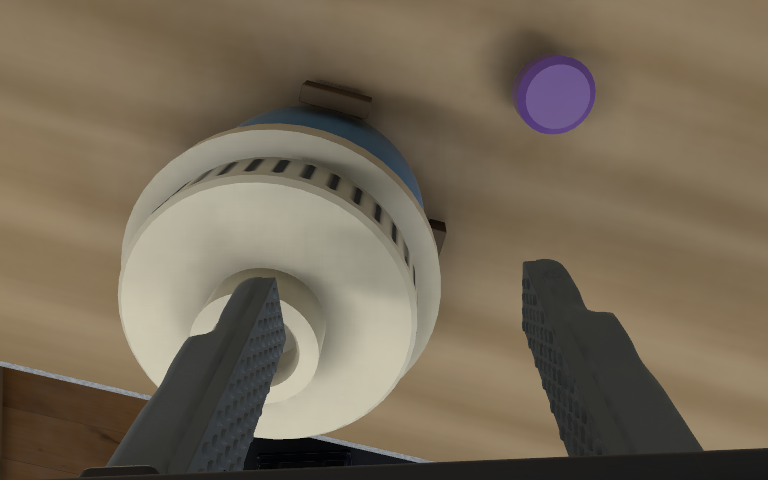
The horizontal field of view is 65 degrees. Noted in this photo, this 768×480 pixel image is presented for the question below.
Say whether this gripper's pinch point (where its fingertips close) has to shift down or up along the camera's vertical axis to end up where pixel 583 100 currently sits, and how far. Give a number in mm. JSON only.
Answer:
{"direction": "up", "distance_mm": 74}

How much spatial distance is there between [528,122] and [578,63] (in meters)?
0.030

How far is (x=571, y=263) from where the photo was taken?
12.24 inches

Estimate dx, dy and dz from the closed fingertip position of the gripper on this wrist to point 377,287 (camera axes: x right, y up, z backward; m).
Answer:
(-0.007, 0.000, -0.041)

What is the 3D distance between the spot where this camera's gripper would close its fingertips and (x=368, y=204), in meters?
0.054

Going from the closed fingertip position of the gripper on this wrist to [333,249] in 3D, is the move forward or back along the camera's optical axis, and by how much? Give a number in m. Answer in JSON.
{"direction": "forward", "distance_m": 0.036}

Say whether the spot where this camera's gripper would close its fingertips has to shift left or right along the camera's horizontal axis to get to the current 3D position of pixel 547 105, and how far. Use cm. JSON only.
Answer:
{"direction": "right", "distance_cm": 6.3}

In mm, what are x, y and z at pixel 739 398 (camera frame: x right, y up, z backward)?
(201, -89, -338)

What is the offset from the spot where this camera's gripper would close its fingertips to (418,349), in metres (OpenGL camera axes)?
(0.009, -0.028, -0.079)

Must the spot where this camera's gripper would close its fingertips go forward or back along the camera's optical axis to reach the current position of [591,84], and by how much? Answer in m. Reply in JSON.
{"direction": "forward", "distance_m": 0.081}

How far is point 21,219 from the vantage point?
1.026 feet

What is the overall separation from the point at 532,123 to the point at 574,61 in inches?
1.14

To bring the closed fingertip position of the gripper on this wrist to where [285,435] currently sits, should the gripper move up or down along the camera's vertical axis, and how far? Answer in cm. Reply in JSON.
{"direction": "down", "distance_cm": 5.8}

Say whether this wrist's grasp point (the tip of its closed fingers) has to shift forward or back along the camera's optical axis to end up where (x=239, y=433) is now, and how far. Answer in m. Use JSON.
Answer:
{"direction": "back", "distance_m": 0.041}

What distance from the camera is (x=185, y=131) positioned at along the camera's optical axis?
292 millimetres

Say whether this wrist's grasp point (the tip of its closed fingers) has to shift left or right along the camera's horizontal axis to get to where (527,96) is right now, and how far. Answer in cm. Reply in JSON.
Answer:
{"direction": "right", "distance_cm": 5.4}

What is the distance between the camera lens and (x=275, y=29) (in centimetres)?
27.2

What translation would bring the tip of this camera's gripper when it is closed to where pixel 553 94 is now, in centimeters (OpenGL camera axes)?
(6.5, 7.6, -8.2)

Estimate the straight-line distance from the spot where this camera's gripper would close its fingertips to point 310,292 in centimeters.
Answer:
5.0

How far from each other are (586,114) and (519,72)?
33 millimetres
